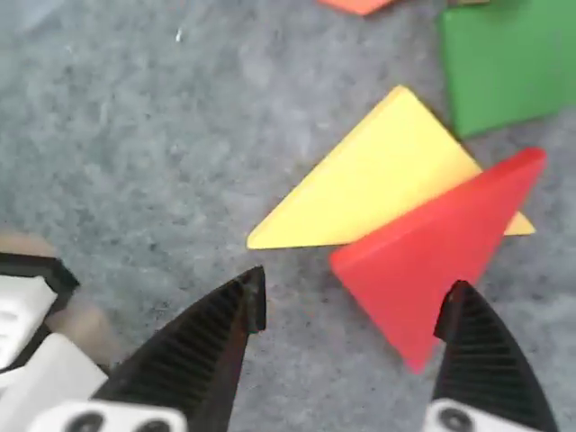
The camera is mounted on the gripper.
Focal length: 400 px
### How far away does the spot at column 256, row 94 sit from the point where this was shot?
0.121 m from the camera.

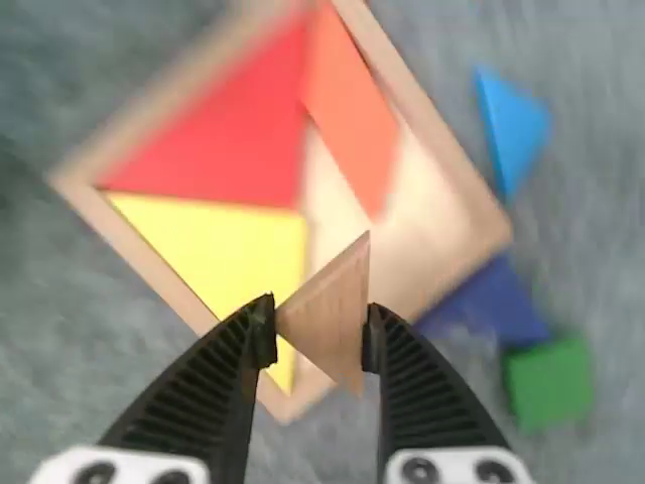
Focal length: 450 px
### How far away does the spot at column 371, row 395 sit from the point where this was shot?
0.194 m from the camera.

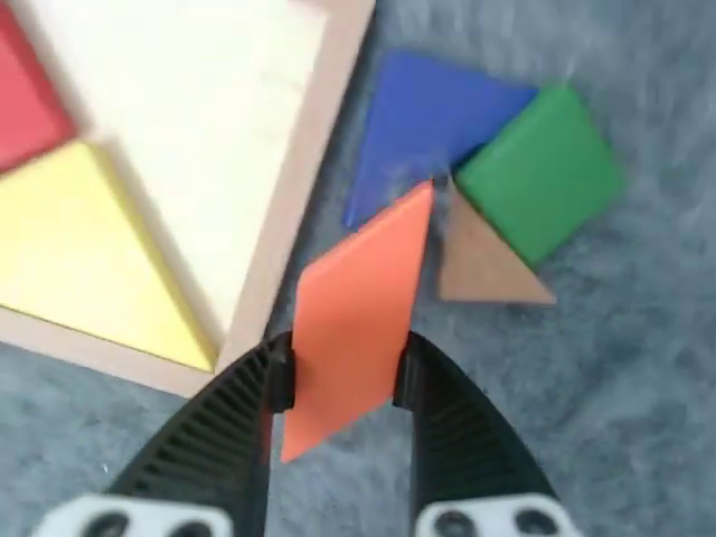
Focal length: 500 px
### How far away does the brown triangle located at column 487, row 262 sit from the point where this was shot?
0.143 m from the camera.

